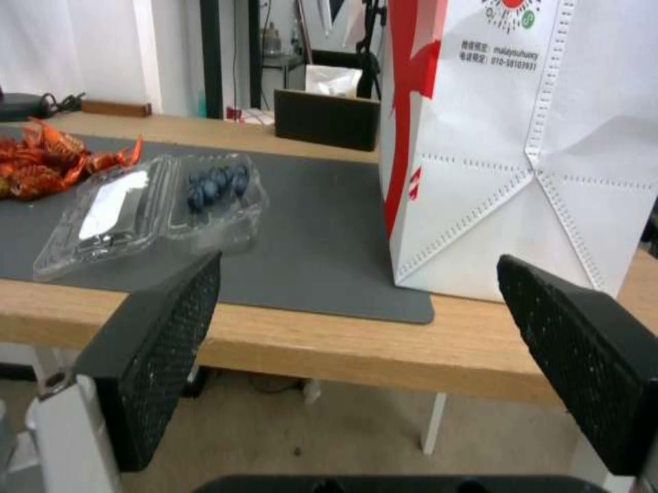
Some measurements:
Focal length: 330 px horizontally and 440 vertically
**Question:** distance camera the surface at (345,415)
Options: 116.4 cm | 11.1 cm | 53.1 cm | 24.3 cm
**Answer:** 116.4 cm

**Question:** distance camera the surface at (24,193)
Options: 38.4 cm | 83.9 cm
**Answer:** 38.4 cm

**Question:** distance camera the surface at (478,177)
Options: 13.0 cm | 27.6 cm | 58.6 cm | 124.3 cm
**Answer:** 27.6 cm

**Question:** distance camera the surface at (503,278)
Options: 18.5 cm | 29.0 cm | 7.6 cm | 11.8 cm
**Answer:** 11.8 cm

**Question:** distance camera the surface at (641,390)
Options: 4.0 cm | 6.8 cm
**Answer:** 6.8 cm

